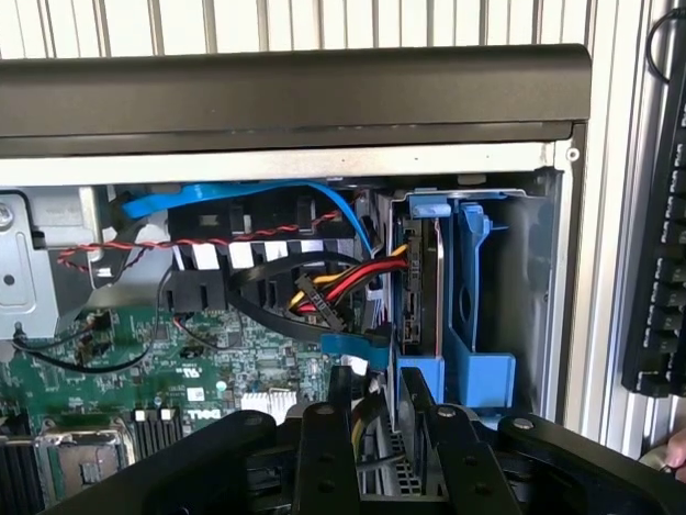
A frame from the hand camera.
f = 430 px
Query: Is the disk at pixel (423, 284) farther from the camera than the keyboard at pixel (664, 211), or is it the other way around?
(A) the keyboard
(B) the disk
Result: (A) the keyboard
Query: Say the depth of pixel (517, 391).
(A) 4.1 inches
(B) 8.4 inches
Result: (B) 8.4 inches
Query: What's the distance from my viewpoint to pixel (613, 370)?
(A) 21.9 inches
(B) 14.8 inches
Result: (B) 14.8 inches
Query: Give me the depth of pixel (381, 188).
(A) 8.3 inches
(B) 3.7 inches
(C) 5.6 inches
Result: (A) 8.3 inches
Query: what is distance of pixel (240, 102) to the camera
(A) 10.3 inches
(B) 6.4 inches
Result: (B) 6.4 inches
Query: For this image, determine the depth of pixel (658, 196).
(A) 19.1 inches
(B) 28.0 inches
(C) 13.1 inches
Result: (C) 13.1 inches
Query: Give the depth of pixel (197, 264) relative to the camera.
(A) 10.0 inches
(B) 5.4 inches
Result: (A) 10.0 inches
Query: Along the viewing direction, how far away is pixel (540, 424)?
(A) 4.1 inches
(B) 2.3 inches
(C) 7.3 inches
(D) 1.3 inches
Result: (A) 4.1 inches
